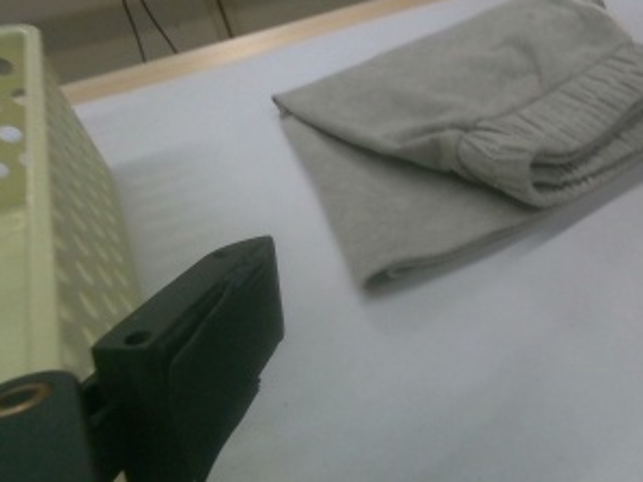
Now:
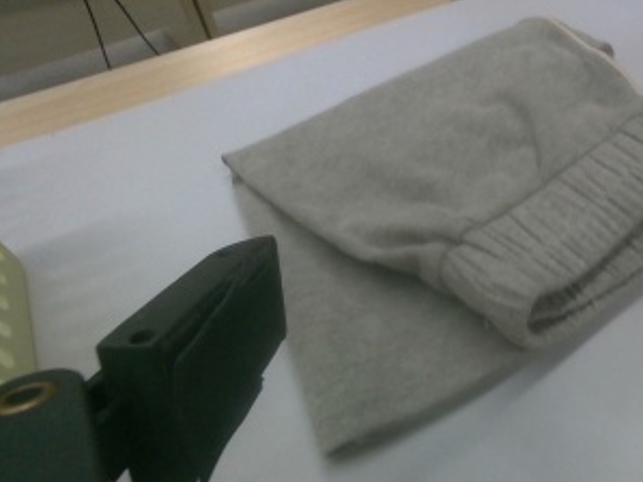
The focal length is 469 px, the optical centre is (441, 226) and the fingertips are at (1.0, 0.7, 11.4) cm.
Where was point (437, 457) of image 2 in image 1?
[457, 289]
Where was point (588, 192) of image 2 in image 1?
[581, 96]
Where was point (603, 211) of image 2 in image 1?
[594, 108]
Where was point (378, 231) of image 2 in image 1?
[405, 132]
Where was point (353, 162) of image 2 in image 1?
[383, 95]
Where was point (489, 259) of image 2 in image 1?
[497, 134]
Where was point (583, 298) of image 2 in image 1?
[579, 173]
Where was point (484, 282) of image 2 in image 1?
[494, 148]
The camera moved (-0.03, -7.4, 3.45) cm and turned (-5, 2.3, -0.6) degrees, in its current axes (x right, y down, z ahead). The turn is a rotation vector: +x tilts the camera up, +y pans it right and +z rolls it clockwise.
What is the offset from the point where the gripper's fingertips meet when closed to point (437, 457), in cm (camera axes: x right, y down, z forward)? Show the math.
In image 1: (457, 289)
Lens distortion: small
With the camera's turn undone = (457, 289) rotated by (5, -2.3, 0.6) degrees = (438, 248)
Parallax in y = 248 - 457 = -209 px
Pixels from centre = 248 - 226 = 22 px
Depth = (focal length * move down - pixels from centre * move ahead) / parallax = (469 * (-7.4) - 22 * 3.45) / (-209) = (-3470.6 - 75.9) / (-209) = -3546.5 / (-209) = 17.0 cm
Right of the camera = (x - centre x) * depth / focal length = (437 - 441) * 17.0 / 469 = -0.1 cm
Down from the camera = (y - centre y) * depth / focal length = (457 - 226) * 17.0 / 469 = 8.4 cm
Offset = (right, down, depth) - fingertips = (-0.1, 8.4, 17.0) - (1.0, 0.7, 11.4) = (-1.1, 7.7, 5.6) cm
Between the fingers? no
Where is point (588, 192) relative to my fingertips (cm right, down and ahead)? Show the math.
In image 1: (581, 96)
Lens distortion: small
With the camera's turn undone = (581, 96) rotated by (5, -2.3, 0.6) degrees = (566, 54)
Parallax in y = 54 - 192 = -138 px
Pixels from centre = 54 - 226 = -172 px
Depth = (focal length * move down - pixels from centre * move ahead) / parallax = (469 * (-7.4) - (-172) * 3.45) / (-138) = (-3470.6 - (-593.4)) / (-138) = -2877.2 / (-138) = 20.8 cm
Right of the camera = (x - centre x) * depth / focal length = (588 - 441) * 20.8 / 469 = 6.5 cm
Down from the camera = (y - centre y) * depth / focal length = (192 - 226) * 20.8 / 469 = -1.5 cm
Offset = (right, down, depth) - fingertips = (6.5, -1.5, 20.8) - (1.0, 0.7, 11.4) = (5.5, -2.2, 9.4) cm
Between the fingers? no
